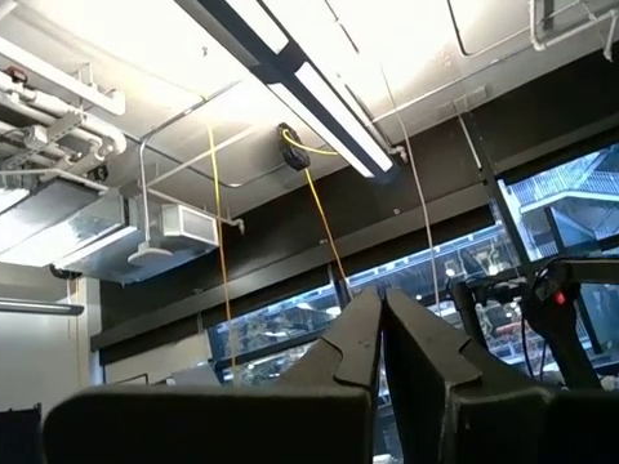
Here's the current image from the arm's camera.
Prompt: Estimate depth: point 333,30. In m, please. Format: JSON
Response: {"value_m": 2.202}

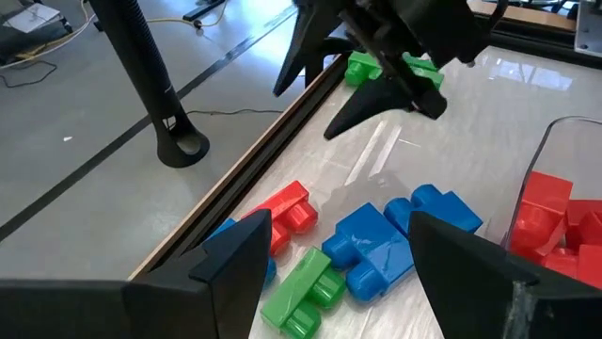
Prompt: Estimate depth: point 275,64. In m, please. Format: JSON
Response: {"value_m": 1.981}

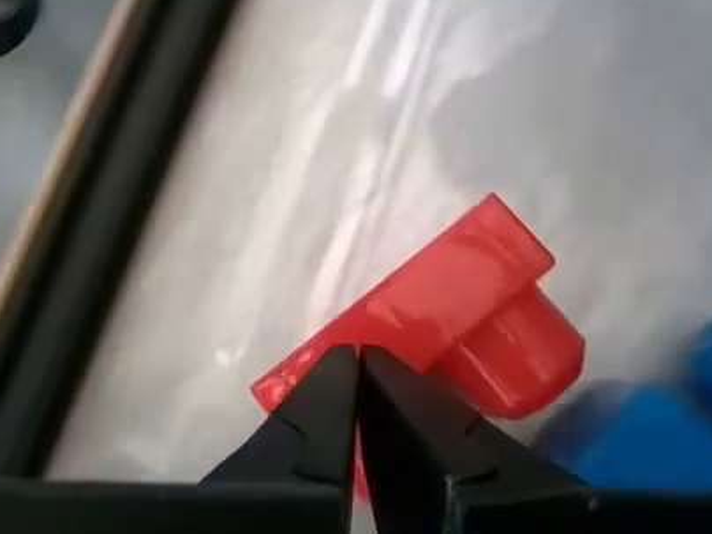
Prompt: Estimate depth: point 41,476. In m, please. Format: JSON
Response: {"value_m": 0.134}

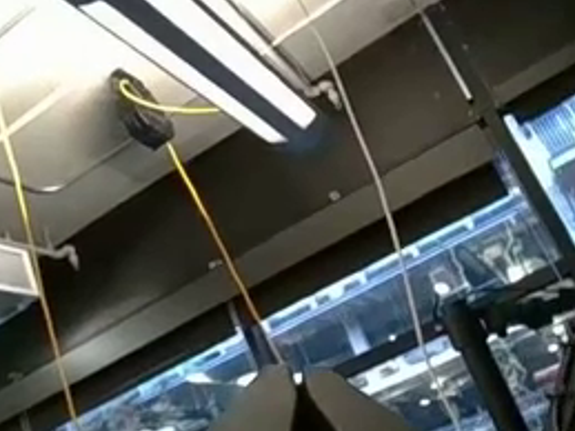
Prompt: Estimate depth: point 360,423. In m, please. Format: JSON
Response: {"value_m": 0.083}

